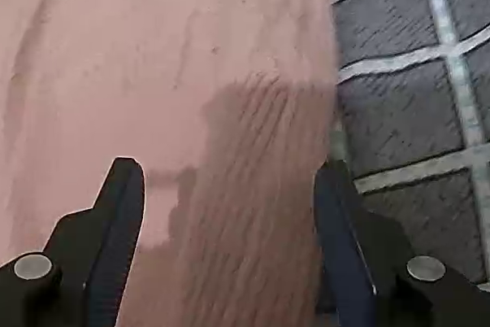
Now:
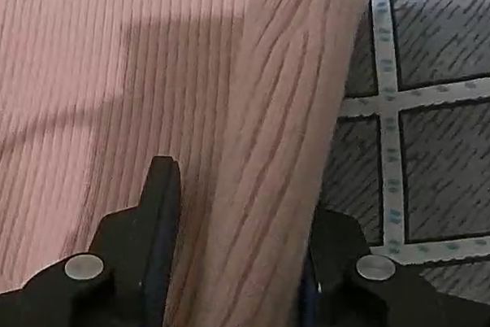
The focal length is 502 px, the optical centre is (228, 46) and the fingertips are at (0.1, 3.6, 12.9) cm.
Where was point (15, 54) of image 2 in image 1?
[46, 170]
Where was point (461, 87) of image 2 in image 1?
[399, 173]
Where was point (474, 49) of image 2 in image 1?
[410, 140]
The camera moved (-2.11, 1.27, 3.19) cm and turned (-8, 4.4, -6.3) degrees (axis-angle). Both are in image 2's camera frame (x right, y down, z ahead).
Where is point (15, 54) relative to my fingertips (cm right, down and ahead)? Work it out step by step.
Match in image 1: (46, 170)
Lens distortion: too large to triangulate
Depth by eye ≈ 15.5 cm
Right of the camera ≈ -7.0 cm
Down from the camera ≈ 0.3 cm
From the fingertips = (right, down, depth) - fingertips = (-7.0, 0.3, 15.5) - (0.1, 3.6, 12.9) = (-7.1, -3.3, 2.6) cm
If I closed now, would that point be between the fingertips? no
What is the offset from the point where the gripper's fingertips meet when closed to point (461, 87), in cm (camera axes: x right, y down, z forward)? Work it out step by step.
Match in image 1: (399, 173)
Lens distortion: significant, but it mostly cancels in the depth
Without the rotation = (399, 173) rotated by (8, -4.4, 6.3) degrees = (343, 114)
Disparity in x = 343 - 461 = -118 px
Pixels from centre = 343 - 228 = 115 px
Depth = (focal length * move right - pixels from centre * move ahead) / disparity = (502 * (-2.11) - 115 * 3.19) / (-118) = (-1059.22 - 366.85) / (-118) = -1426.07 / (-118) = 12.1 cm
Right of the camera ≈ 6.1 cm
Down from the camera ≈ 1.1 cm
From the fingertips = (right, down, depth) - fingertips = (6.1, 1.1, 12.1) - (0.1, 3.6, 12.9) = (6.0, -2.5, -0.8) cm
If I closed now, would that point be between the fingertips? no
